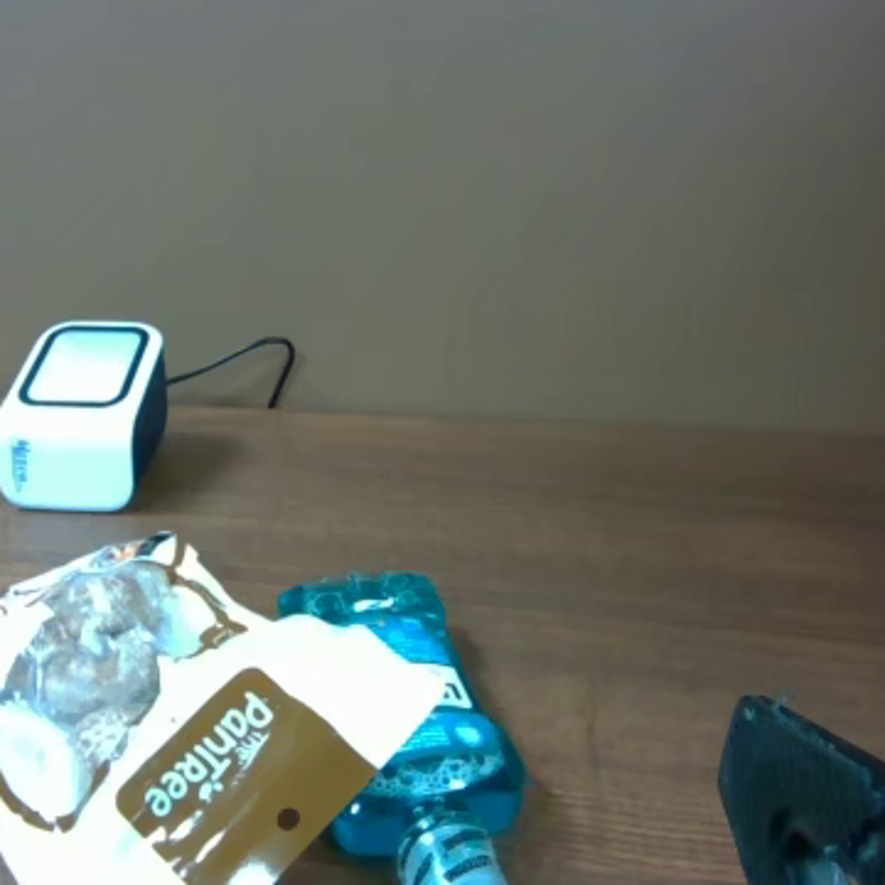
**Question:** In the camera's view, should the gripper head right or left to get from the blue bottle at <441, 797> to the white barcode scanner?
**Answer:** Left

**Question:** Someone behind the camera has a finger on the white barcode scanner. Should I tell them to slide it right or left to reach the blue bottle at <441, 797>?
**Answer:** Right

